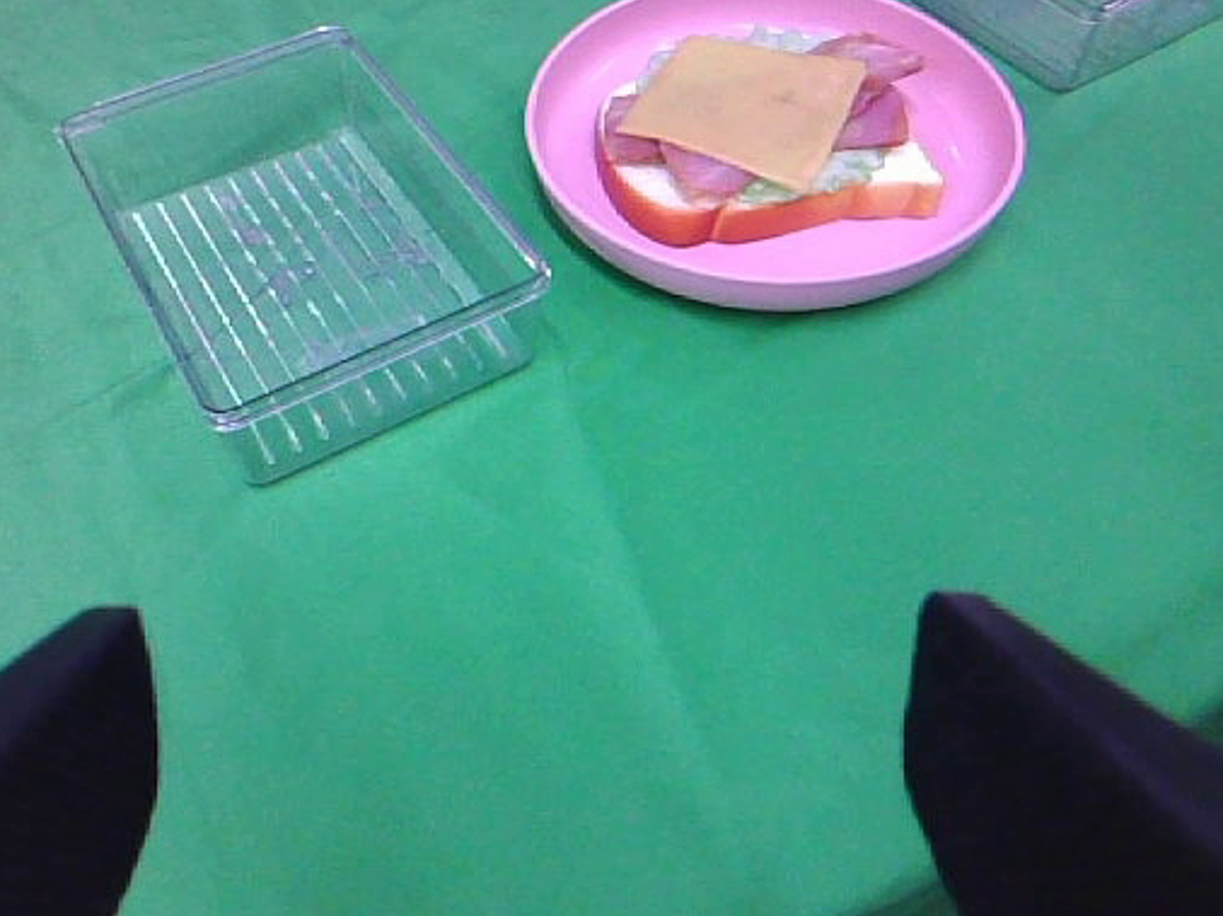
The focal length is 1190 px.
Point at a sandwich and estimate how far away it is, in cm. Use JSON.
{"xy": [769, 134], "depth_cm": 50.6}
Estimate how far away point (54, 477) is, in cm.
44.1
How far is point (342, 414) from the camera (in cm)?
43.8
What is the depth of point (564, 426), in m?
0.449
